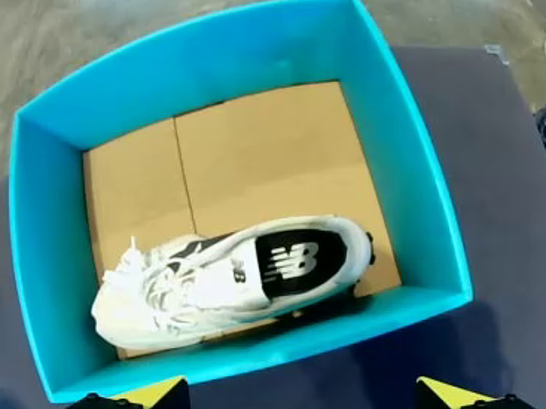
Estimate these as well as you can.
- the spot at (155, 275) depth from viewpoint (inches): 10.3
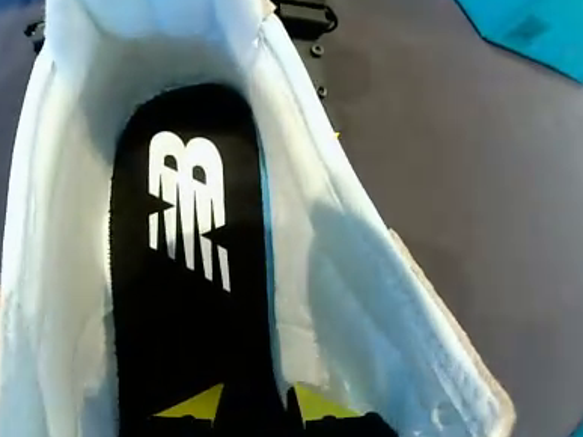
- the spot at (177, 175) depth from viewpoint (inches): 4.3
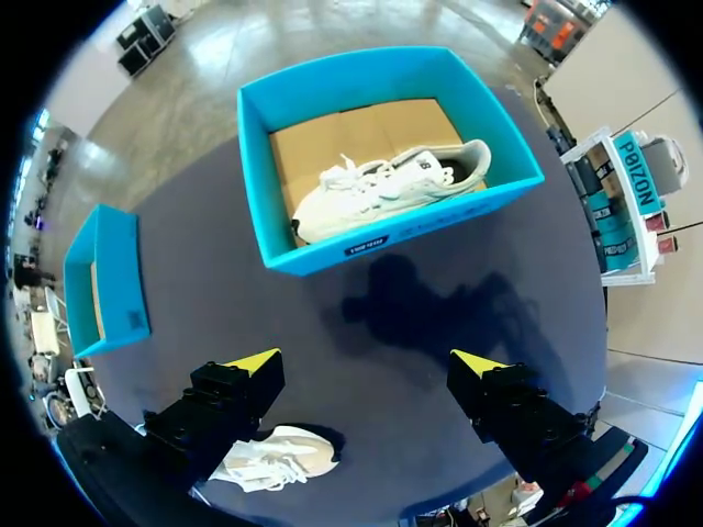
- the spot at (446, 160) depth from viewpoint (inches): 12.2
